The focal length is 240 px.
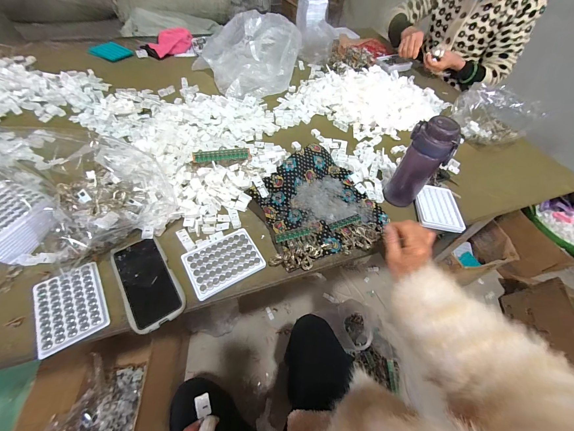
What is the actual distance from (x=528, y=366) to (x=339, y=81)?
826 mm

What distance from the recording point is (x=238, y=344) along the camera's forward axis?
3.346 feet

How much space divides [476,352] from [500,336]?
43 mm

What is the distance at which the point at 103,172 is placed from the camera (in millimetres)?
478

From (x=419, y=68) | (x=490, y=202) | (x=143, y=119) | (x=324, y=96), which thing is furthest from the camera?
(x=419, y=68)

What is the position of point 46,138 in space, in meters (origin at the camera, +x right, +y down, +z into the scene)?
(-0.614, -0.198, 0.625)

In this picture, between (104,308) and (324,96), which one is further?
(324,96)

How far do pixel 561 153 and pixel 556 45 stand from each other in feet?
1.916

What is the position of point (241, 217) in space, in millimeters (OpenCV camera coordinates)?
(-99, 5, 528)

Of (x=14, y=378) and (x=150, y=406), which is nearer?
(x=150, y=406)

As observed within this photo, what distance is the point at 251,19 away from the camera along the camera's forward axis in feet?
2.917

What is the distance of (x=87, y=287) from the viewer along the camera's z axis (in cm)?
41.8

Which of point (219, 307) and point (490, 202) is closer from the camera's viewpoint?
point (490, 202)

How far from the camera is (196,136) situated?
2.151 feet

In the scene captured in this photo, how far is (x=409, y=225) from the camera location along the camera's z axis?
42.7 centimetres

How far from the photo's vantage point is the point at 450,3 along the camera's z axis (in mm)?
1011

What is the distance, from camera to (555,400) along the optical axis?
0.803 feet

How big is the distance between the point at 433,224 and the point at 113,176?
0.664m

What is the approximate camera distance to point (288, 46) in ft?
2.607

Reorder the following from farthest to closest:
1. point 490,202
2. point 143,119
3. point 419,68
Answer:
point 419,68
point 143,119
point 490,202

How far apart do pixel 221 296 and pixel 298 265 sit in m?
0.151

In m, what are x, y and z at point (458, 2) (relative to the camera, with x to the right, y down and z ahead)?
(0.695, -0.864, 0.994)

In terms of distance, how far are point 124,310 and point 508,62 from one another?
1.526 metres
